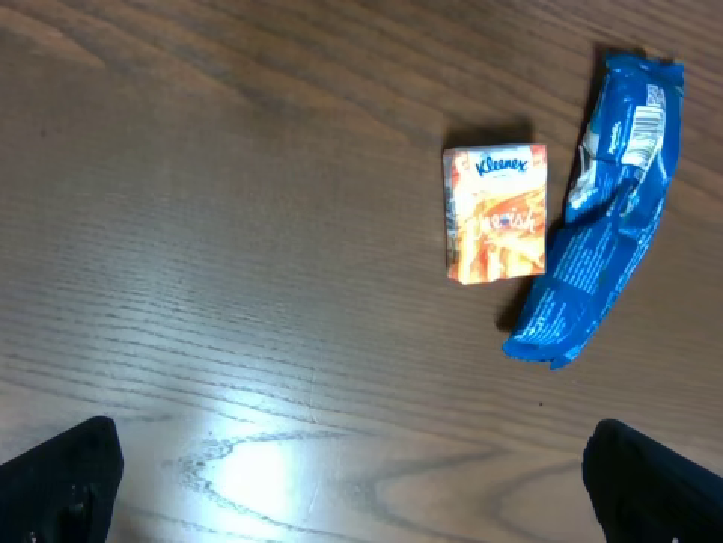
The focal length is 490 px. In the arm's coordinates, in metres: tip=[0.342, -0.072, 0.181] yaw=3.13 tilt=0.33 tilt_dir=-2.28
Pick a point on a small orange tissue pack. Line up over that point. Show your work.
Small orange tissue pack: pixel (494, 175)
Spot straight below the gripper: (275, 266)
Gap right in the picture ≈ 0.115 m
Gap up in the picture ≈ 0.051 m
Picture right, in the arm's axes = (cos(yaw), sin(yaw)) = (cos(3.13), sin(3.13)) = (-1.000, 0.012)
Picture up, in the arm's axes = (-sin(yaw), cos(yaw)) = (-0.012, -1.000)
Move = gap right × picture right + gap up × picture up = 0.115 × (-1.000, 0.012) + 0.051 × (-0.012, -1.000) = (-0.116, -0.050) m
Target = tip + move = (0.342, -0.072) + (-0.116, -0.050) = (0.226, -0.122) m
Distance to move = √((-0.116)² + (-0.050)²) = 0.126 m
Lined up before the move (within 0.02 m)? 0.126 ≥ 0.02, so no
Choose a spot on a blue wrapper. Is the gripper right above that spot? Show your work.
Blue wrapper: pixel (633, 136)
Spot straight below the gripper: (275, 266)
Gap right in the picture ≈ 0.198 m
Gap up in the picture ≈ 0.073 m
Picture right, in the arm's axes = (cos(yaw), sin(yaw)) = (cos(3.13), sin(3.13)) = (-1.000, 0.012)
Picture up, in the arm's axes = (-sin(yaw), cos(yaw)) = (-0.012, -1.000)
Move = gap right × picture right + gap up × picture up = 0.198 × (-1.000, 0.012) + 0.073 × (-0.012, -1.000) = (-0.199, -0.071) m
Target = tip + move = (0.342, -0.072) + (-0.199, -0.071) = (0.143, -0.143) m
Distance to move = √((-0.199)² + (-0.071)²) = 0.211 m
Lined up (within 0.02 m)? 0.211 ≥ 0.02, so no
